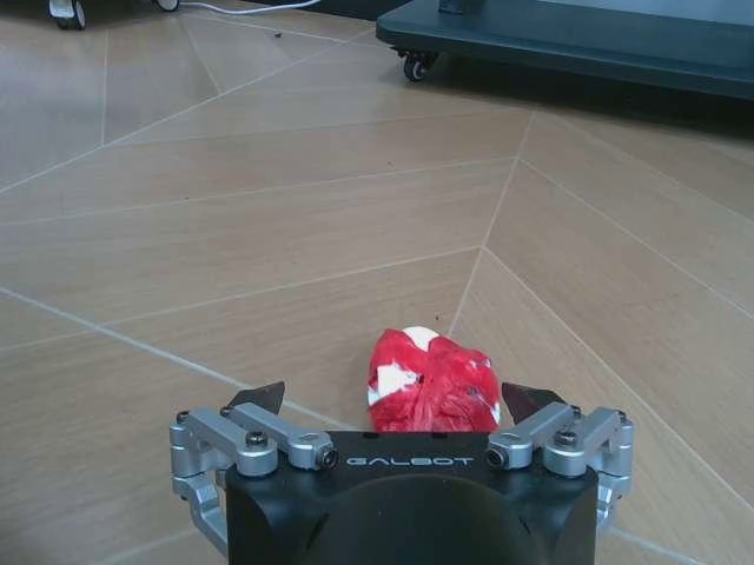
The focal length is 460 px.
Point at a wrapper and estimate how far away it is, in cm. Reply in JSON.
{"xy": [430, 381], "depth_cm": 22.2}
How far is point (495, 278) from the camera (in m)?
0.349
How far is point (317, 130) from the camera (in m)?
0.551
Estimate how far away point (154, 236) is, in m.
0.362
